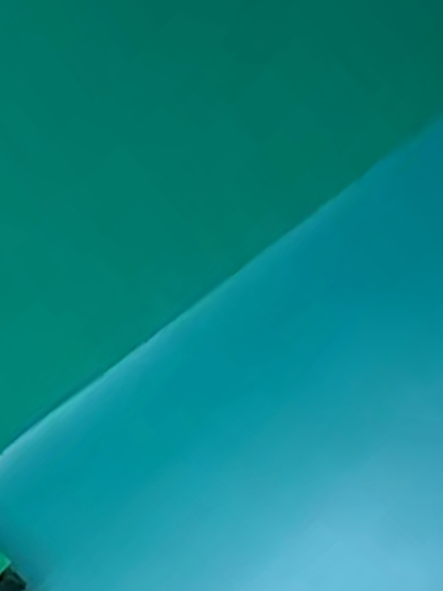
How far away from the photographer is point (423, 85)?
665mm

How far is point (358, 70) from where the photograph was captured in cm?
70.8

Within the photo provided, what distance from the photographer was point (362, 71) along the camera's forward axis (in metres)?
0.706

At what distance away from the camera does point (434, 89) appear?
65.9 centimetres
